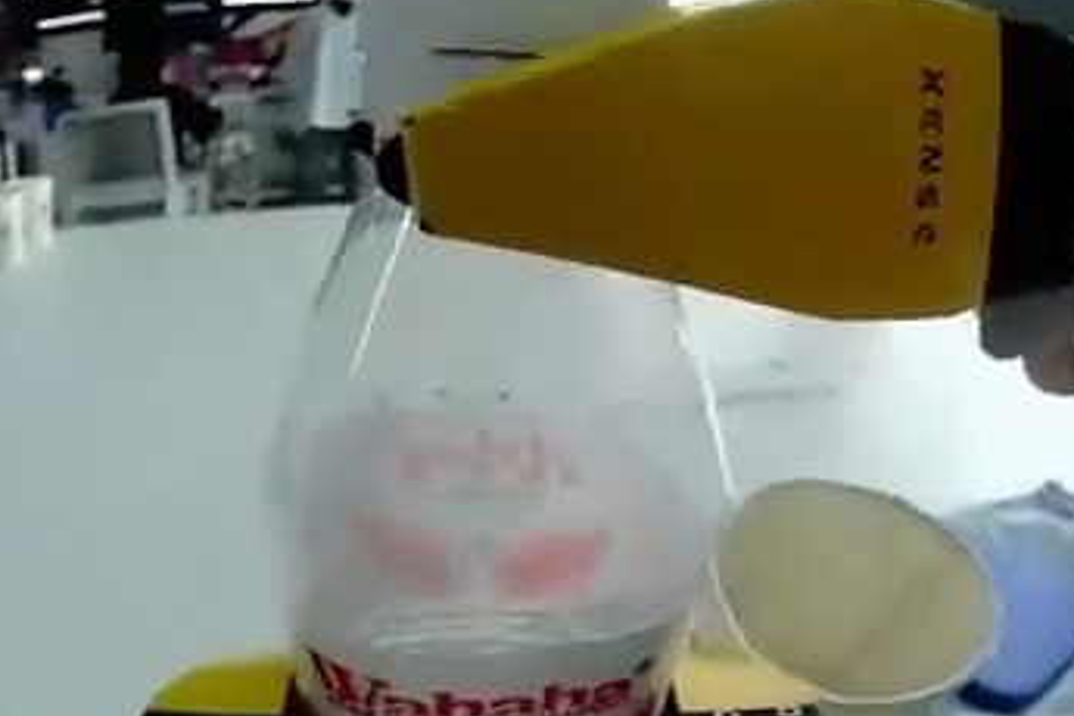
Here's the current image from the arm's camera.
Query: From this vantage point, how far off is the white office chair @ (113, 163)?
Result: Measured from the camera, the white office chair @ (113, 163) is 200.8cm away.
